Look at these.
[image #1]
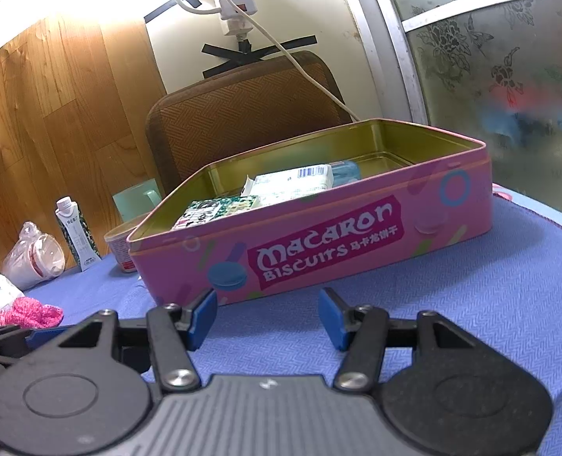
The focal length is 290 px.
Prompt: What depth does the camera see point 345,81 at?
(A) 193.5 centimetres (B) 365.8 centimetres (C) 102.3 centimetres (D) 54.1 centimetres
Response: D

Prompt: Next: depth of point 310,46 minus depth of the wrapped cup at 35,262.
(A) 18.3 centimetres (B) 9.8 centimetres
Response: B

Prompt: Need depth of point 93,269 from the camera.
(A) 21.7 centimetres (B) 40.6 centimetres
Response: B

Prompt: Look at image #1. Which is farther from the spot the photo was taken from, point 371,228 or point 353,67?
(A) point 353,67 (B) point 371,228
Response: A

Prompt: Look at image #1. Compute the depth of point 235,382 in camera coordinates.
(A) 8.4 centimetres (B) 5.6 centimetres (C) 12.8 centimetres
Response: B

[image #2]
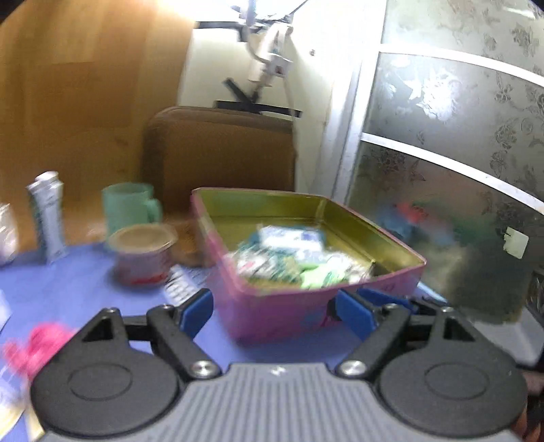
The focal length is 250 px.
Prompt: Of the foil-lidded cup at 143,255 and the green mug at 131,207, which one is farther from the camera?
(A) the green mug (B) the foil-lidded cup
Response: A

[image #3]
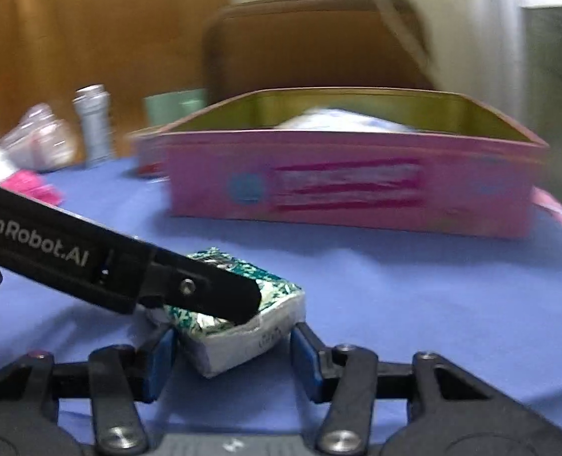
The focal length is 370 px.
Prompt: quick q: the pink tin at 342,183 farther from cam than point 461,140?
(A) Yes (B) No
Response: A

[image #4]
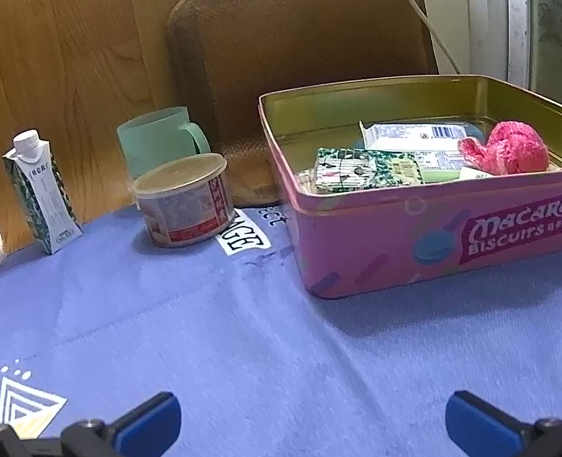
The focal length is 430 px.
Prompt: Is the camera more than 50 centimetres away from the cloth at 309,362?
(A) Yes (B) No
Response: B

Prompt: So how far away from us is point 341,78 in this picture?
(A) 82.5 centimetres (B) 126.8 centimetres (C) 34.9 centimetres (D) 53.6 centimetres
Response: D

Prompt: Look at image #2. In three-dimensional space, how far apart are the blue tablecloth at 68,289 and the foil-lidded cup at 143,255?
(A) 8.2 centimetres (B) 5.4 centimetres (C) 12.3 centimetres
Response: C

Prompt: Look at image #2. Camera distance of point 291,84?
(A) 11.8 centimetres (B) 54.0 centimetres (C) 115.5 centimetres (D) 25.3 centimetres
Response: B

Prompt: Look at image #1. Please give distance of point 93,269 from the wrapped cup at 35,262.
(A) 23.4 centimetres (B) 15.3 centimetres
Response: B

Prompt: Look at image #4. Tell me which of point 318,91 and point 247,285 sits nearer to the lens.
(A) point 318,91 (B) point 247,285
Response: B

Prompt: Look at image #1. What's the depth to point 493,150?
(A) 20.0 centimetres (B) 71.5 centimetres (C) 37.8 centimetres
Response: C

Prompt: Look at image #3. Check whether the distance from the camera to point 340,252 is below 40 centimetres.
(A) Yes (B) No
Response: A

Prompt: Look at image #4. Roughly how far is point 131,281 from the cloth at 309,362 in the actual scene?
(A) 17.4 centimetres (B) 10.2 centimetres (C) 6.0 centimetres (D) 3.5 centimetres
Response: A

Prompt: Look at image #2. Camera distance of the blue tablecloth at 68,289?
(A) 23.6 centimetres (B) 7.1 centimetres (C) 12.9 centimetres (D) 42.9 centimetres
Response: A

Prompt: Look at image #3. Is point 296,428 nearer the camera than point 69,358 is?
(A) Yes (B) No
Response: A

